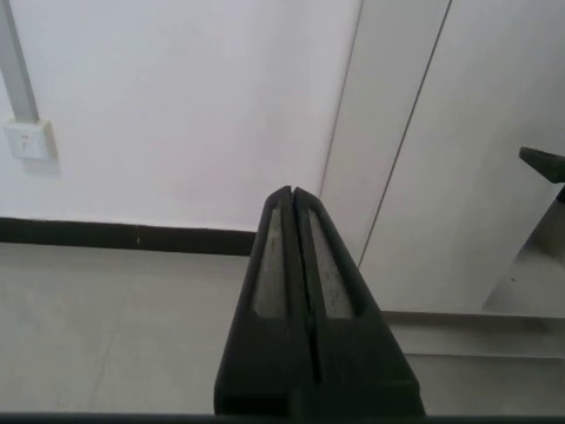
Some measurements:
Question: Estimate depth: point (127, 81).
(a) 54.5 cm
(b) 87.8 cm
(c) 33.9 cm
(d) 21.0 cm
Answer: (a)

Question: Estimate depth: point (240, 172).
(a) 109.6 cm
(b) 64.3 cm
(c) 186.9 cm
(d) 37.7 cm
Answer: (b)

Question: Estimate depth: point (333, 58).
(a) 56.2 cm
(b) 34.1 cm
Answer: (a)

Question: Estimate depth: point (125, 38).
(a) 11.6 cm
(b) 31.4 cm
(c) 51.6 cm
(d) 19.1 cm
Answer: (c)

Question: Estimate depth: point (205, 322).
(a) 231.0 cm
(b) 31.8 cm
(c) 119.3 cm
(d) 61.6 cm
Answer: (d)

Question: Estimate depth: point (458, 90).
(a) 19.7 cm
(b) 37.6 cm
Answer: (b)

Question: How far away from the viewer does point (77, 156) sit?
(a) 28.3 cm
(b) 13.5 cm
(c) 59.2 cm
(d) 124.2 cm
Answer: (c)

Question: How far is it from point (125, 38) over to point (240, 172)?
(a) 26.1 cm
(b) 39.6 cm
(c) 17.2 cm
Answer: (a)

